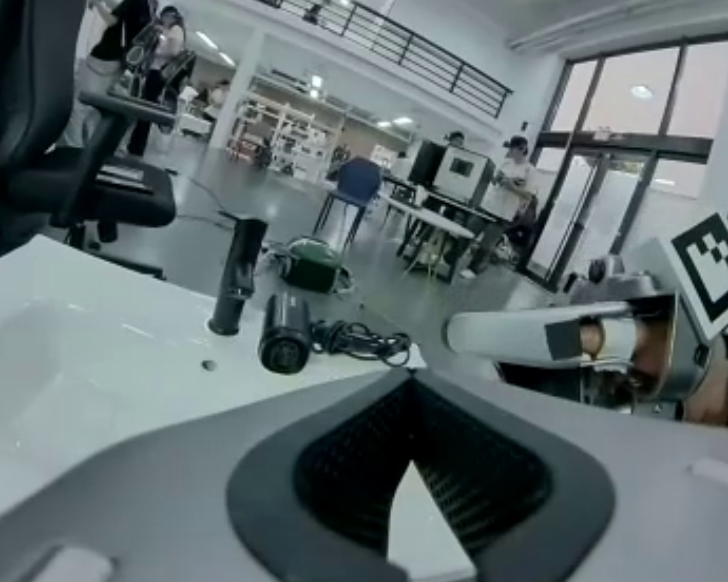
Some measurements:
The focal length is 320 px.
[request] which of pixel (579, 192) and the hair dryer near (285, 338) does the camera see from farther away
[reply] Pixel (579, 192) is the farther one.
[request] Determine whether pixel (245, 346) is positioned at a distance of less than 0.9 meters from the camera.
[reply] yes
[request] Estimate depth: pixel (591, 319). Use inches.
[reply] Around 6 inches.
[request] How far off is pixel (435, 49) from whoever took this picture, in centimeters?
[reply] The camera is 448 centimeters from pixel (435, 49).
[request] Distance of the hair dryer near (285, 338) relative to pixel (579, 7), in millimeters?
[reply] 6171 millimeters
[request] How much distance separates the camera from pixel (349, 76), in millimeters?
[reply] Pixel (349, 76) sits about 4521 millimeters away.
